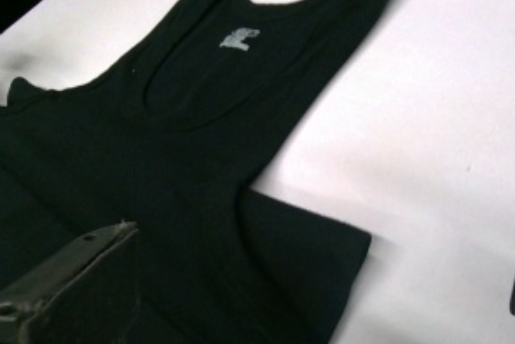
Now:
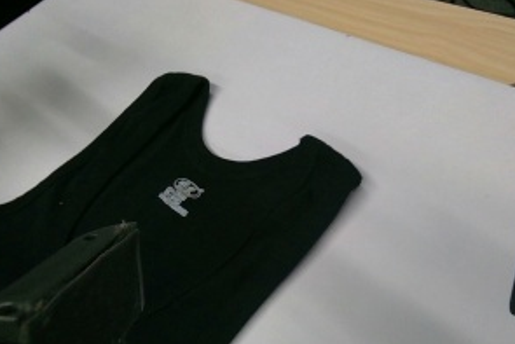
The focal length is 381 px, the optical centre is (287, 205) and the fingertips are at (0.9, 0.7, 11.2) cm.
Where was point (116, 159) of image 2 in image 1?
[176, 33]
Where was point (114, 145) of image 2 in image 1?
[173, 26]
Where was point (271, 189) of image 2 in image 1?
[320, 12]
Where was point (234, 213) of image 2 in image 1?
[290, 36]
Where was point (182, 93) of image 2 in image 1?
out of view
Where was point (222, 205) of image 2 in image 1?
[277, 34]
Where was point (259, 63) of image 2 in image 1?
out of view
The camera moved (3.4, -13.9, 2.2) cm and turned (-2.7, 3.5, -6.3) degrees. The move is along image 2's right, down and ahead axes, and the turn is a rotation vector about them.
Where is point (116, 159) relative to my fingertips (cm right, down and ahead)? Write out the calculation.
Same point in image 1: (176, 33)
Lens distortion: small
Corrected for the turn = (176, 33) rotated by (2.7, -3.5, 6.3) degrees = (169, -6)
Parallax in y = -6 - 159 = -165 px
Pixels from centre = -6 - 205 = -211 px
Depth = (focal length · move down - pixels from centre · move ahead) / parallax = (381 · (-13.9) - (-211) · 2.2) / (-165) = (-5295.9 - (-464.2)) / (-165) = -4831.7 / (-165) = 29.3 cm
Right of the camera ≈ -13.3 cm
Down from the camera ≈ -3.6 cm
Offset = (right, down, depth) - fingertips = (-13.3, -3.6, 29.3) - (0.9, 0.7, 11.2) = (-14.2, -4.3, 18.1) cm
Would the fingertips close on that exact spot? no
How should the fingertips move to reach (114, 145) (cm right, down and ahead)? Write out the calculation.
Same point in image 1: (173, 26)
Lens distortion: small
Corrected for the turn = (173, 26) rotated by (2.7, -3.5, 6.3) degrees = (166, -14)
Parallax in y = -14 - 145 = -159 px
Pixels from centre = -14 - 205 = -219 px
Depth = (focal length · move down - pixels from centre · move ahead) / parallax = (381 · (-13.9) - (-219) · 2.2) / (-159) = (-5295.9 - (-481.8)) / (-159) = -4814.1 / (-159) = 30.3 cm
Right of the camera = (x - centre x) · depth / focal length = (114 - 287) · 30.3 / 381 = -13.8 cm
Down from the camera = (y - centre y) · depth / focal length = (145 - 205) · 30.3 / 381 = -4.8 cm
Offset = (right, down, depth) - fingertips = (-13.8, -4.8, 30.3) - (0.9, 0.7, 11.2) = (-14.7, -5.5, 19.1) cm
Would the fingertips close on that exact spot? no
